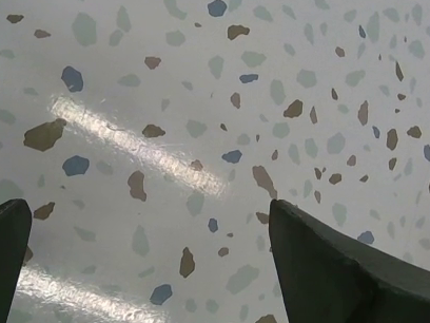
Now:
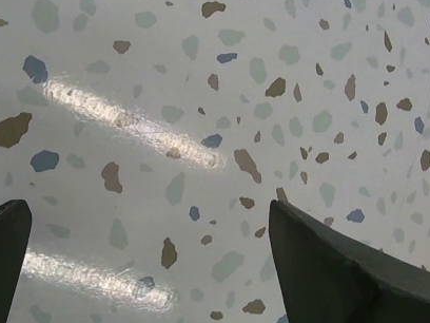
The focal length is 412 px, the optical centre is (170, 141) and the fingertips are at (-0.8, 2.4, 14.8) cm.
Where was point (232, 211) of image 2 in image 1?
[248, 225]
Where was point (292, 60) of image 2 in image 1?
[309, 84]
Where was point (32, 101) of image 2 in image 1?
[67, 109]
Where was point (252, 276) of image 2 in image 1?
[266, 290]
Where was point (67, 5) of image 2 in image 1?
[105, 21]
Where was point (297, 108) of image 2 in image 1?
[313, 129]
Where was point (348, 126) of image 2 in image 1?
[360, 149]
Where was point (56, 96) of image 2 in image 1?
[90, 105]
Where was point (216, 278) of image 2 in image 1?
[231, 290]
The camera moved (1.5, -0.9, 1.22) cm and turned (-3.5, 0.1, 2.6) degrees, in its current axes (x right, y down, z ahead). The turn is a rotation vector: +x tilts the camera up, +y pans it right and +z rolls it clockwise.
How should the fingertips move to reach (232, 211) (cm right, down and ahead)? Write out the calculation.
Match in image 1: (248, 225)
Lens distortion: small
Corrected for the turn = (248, 225) rotated by (3.5, -0.1, -2.6) degrees = (250, 196)
Parallax in x = 250 - 232 = 18 px
Pixels from centre = 250 - 170 = 80 px
Depth = (focal length × move right - pixels from centre × move ahead) / parallax = (412 × 1.5 - 80 × 1.22) / 18 = (618 - 97.6) / 18 = 520.4 / 18 = 28.9 cm
Right of the camera = (x - centre x) × depth / focal length = (232 - 170) × 28.9 / 412 = 4.3 cm
Down from the camera = (y - centre y) × depth / focal length = (211 - 141) × 28.9 / 412 = 4.9 cm
Offset = (right, down, depth) - fingertips = (4.3, 4.9, 28.9) - (-0.8, 2.4, 14.8) = (5.1, 2.5, 14.1) cm
Between the fingers? no
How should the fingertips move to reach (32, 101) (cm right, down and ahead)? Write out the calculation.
Match in image 1: (67, 109)
Lens distortion: small
Corrected for the turn = (67, 109) rotated by (3.5, -0.1, -2.6) degrees = (64, 88)
Parallax in x = 64 - 32 = 32 px
Pixels from centre = 64 - 170 = -106 px
Depth = (focal length × move right - pixels from centre × move ahead) / parallax = (412 × 1.5 - (-106) × 1.22) / 32 = (618 - (-129.32)) / 32 = 747.32 / 32 = 23.4 cm
Right of the camera = (x - centre x) × depth / focal length = (32 - 170) × 23.4 / 412 = -7.8 cm
Down from the camera = (y - centre y) × depth / focal length = (101 - 141) × 23.4 / 412 = -2.3 cm
Offset = (right, down, depth) - fingertips = (-7.8, -2.3, 23.4) - (-0.8, 2.4, 14.8) = (-7.0, -4.7, 8.6) cm
Between the fingers? no
